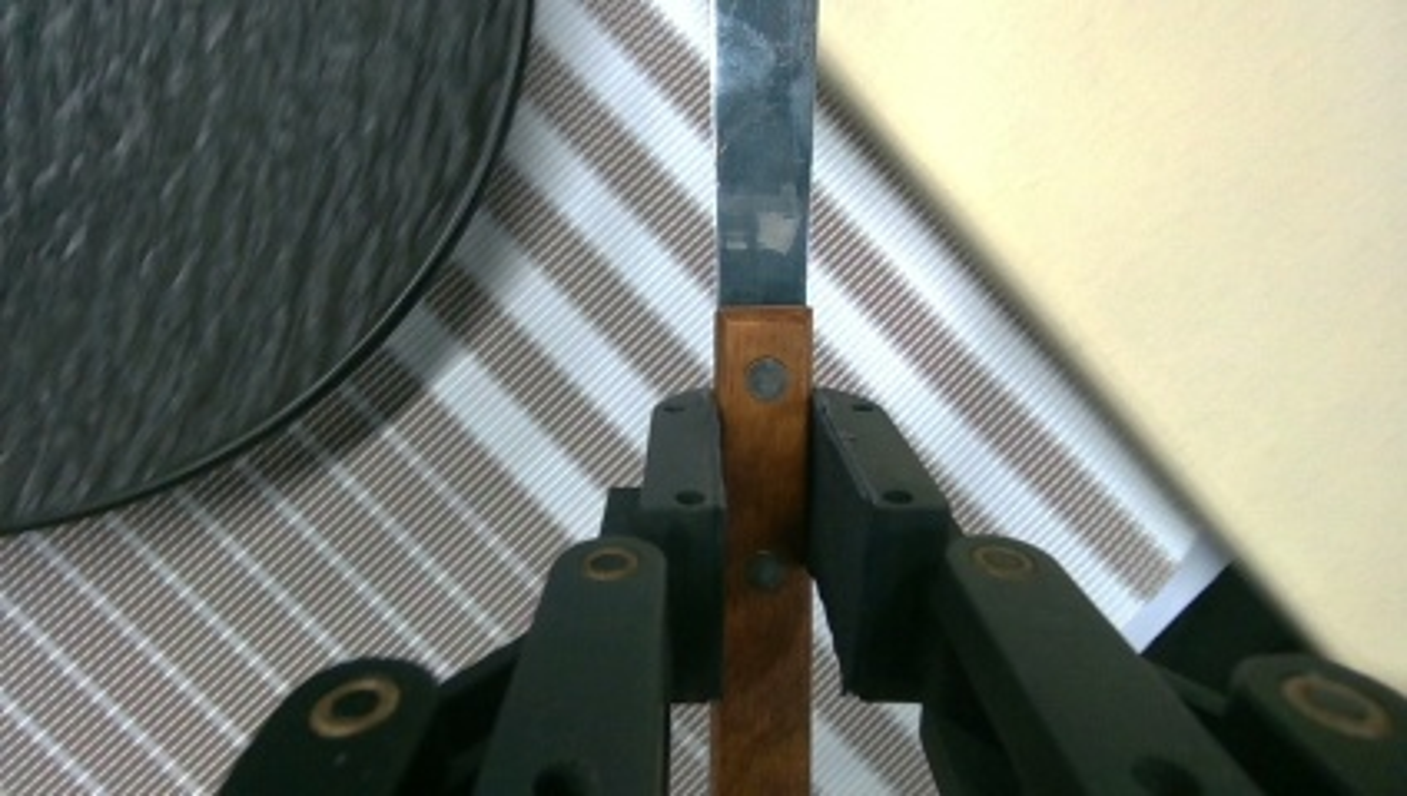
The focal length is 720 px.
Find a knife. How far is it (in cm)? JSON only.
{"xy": [764, 58], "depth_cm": 8.7}
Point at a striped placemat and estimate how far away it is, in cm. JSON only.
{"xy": [363, 542], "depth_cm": 15.5}
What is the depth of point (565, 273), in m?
0.159
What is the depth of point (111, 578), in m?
0.150
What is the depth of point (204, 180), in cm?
14.4
